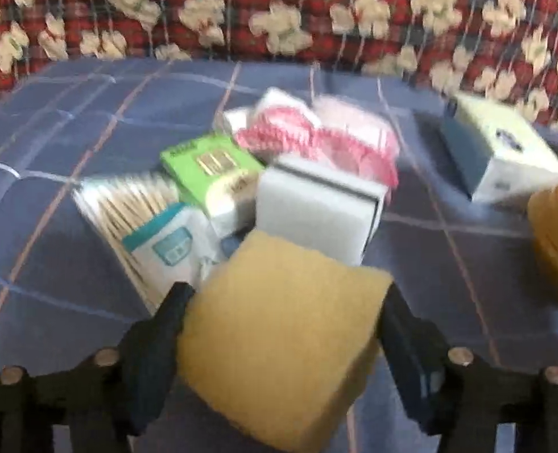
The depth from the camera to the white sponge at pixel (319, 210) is 15 centimetres.
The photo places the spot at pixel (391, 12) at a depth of 35 centimetres.
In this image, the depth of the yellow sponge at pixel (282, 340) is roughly 10 centimetres.
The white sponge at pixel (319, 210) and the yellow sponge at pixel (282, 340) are 7 centimetres apart.
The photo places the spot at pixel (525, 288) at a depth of 20 centimetres.
